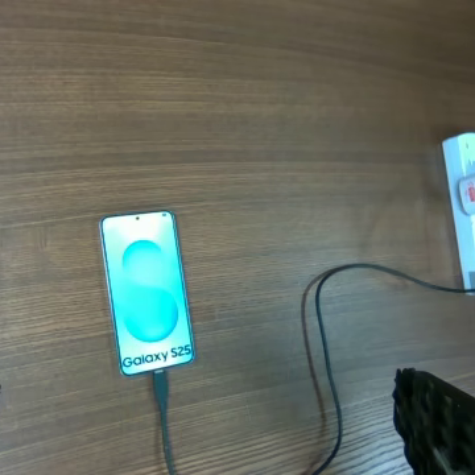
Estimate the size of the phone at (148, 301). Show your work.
Real size: about 14.5 cm
Edge pixels: (135, 213), (158, 369)
Size in the image = sqrt((158 - 135)^2 + (369 - 213)^2) = 158 px
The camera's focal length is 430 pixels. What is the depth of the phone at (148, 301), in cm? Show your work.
Distance = focal length * real size / size in the image = 430 * 14.5 / 158 = 39.5 cm
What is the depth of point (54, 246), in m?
0.382
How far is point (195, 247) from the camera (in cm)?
42.6
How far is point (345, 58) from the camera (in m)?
0.520
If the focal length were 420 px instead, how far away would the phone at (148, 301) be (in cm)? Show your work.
Distance = focal length * real size / size in the image = 420 * 14.5 / 158 = 38.5 cm
